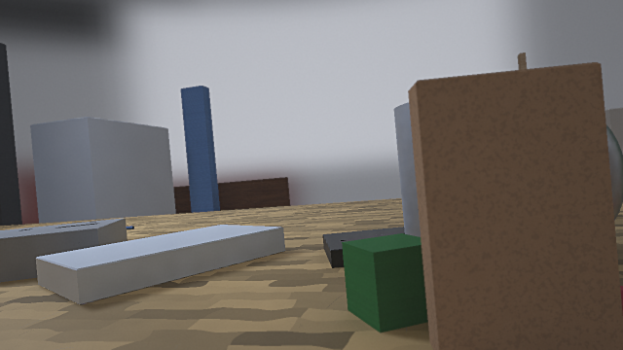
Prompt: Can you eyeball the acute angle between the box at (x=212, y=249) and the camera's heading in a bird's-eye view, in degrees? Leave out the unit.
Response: 44

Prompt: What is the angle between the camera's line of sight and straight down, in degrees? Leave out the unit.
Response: 90

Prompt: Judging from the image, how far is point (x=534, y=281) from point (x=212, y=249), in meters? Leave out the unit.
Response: 0.22

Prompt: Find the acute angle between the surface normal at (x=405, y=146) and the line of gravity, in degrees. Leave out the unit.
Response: 90

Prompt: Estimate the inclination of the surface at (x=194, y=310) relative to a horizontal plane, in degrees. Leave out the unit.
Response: 0

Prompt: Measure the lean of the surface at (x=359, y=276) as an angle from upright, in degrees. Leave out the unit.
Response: 0

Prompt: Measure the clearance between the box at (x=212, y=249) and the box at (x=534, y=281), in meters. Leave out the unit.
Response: 0.18

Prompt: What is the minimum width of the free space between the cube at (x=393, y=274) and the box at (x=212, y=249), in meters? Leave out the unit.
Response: 0.14

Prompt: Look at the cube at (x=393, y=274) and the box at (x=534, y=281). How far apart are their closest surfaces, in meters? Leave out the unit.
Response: 0.02

